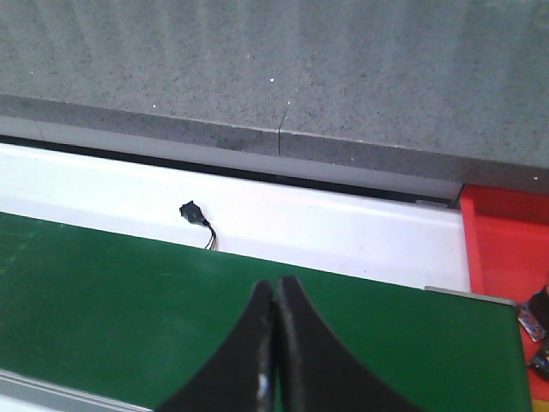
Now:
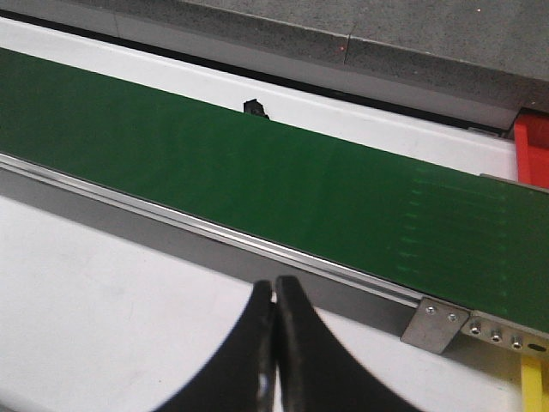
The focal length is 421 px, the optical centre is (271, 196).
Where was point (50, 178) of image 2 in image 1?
out of view
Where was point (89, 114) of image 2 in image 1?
[0, 272]
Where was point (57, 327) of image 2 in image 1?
out of view
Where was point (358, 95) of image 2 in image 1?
[300, 179]
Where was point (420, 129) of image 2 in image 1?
[367, 209]
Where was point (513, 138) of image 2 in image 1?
[461, 211]
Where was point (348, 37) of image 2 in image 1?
[278, 131]
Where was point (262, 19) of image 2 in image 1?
[187, 120]
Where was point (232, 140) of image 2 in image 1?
[160, 283]
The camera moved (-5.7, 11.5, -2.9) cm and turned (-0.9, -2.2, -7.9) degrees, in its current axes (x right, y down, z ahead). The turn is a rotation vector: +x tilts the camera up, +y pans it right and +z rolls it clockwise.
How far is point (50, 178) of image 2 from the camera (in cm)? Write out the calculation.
Match in image 1: out of view, so can't triangulate
Estimated depth ≈ 38.3 cm
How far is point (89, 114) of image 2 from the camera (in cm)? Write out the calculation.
Match in image 1: (0, 272)
Lens distortion: small
Without the rotation = (0, 272) rotated by (0.9, 2.2, 7.9) degrees = (16, 228)
Disparity in y = 228 - 114 = 114 px
Pixels from centre = 228 - 196 = 32 px
Depth = (focal length * move down - pixels from centre * move ahead) / disparity = (421 * 11.5 - 32 * (-2.9)) / 114 = (4841.5 - (-92.8)) / 114 = 4934.3 / 114 = 43.3 cm
